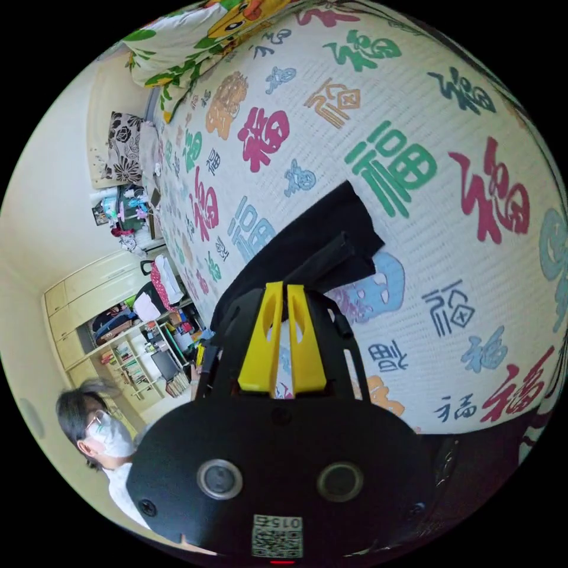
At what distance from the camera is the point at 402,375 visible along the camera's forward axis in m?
0.219

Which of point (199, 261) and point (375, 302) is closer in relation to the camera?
point (375, 302)

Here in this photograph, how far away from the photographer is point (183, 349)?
7.691 ft

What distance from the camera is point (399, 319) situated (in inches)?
7.77

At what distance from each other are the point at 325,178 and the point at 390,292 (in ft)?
0.573

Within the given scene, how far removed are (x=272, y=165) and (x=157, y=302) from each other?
2.127m

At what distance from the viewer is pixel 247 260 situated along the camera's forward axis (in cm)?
38.0

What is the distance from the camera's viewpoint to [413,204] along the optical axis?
5.44 inches

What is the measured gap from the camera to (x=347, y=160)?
0.163 meters

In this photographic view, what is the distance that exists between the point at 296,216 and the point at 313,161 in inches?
3.47

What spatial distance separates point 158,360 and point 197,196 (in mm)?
2970

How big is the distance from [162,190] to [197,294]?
72.1 cm

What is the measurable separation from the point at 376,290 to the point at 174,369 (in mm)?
3186

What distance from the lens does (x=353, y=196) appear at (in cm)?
17.9

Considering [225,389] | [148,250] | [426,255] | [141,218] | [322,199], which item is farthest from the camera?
[148,250]

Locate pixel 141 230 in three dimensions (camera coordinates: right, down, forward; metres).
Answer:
(-1.801, -0.731, 1.580)

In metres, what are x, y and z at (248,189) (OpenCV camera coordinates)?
(-0.068, -0.193, 0.288)

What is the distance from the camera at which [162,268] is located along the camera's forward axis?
1431 mm

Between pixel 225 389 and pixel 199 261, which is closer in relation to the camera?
pixel 225 389

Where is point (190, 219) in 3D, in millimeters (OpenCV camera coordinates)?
(-358, -264, 549)

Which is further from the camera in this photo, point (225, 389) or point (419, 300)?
point (419, 300)

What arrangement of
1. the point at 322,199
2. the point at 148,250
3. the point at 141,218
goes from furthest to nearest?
the point at 148,250 → the point at 141,218 → the point at 322,199

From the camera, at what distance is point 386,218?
0.542 ft
